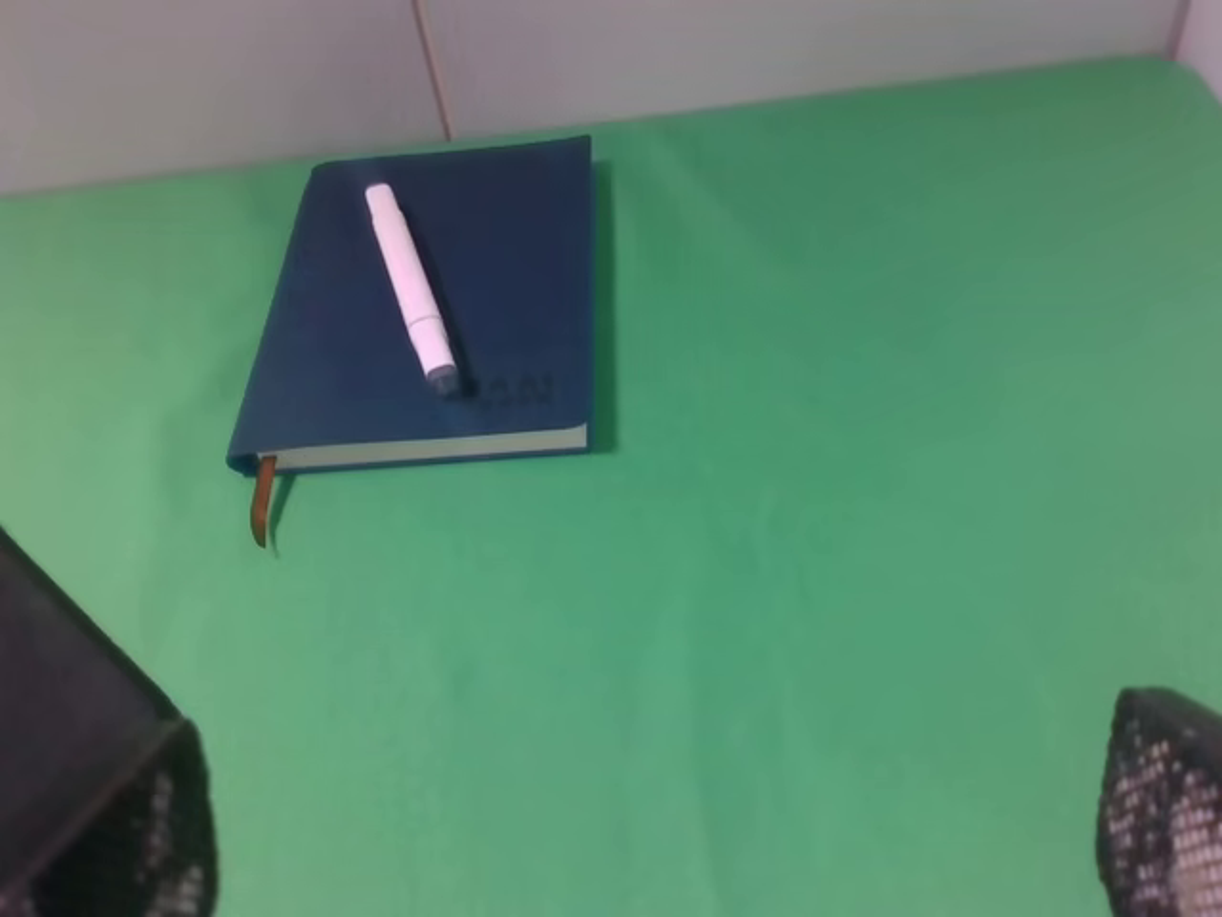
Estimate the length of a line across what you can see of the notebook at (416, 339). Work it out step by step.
Physical size ≈ 15.9 cm
Endpoints: (257, 356), (595, 322)
Apparent size = √((595 - 257)² + (356 - 322)²) = 340 px
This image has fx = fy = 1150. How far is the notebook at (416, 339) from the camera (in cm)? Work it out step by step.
Depth = focal length · physical size / apparent size = 1150 · 15.9 / 340 = 53.8 cm
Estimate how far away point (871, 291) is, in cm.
54.5
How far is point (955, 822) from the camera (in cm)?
36.8
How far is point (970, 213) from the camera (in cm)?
57.5
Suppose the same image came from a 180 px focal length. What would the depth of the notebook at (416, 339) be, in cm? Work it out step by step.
Depth = focal length · physical size / apparent size = 180 · 15.9 / 340 = 8.4 cm
